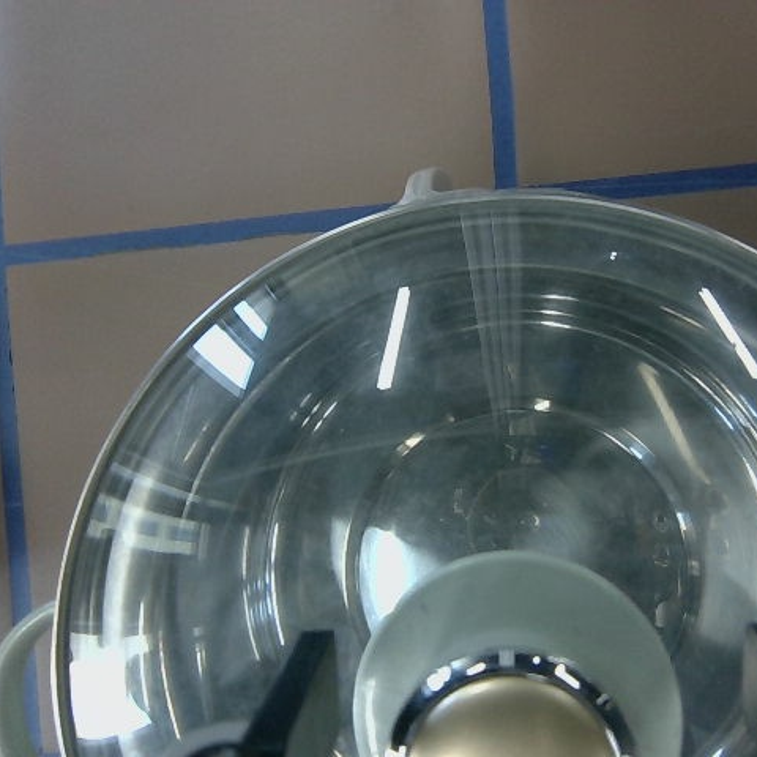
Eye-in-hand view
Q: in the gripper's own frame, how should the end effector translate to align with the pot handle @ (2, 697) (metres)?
0.15 to the left, 0.04 down
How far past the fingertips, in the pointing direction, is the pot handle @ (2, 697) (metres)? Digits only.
0.05
